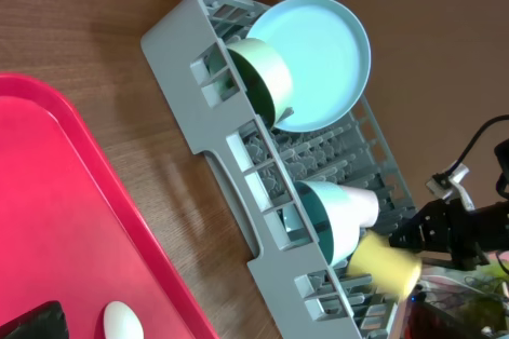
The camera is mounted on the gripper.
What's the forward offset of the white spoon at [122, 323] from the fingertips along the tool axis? Around 14.3 centimetres forward.
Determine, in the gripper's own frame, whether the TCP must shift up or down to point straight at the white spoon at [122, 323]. The gripper should go down.
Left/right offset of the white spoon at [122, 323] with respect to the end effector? Should be 9.7 centimetres to the left.
